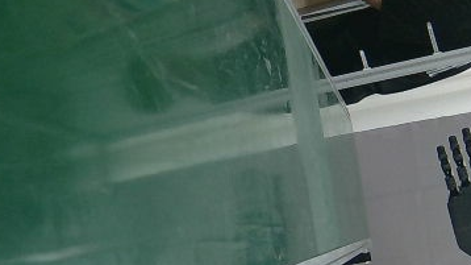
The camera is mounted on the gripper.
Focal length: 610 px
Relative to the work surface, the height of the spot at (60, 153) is 0.0 cm.
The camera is 7.5 cm above the work surface.
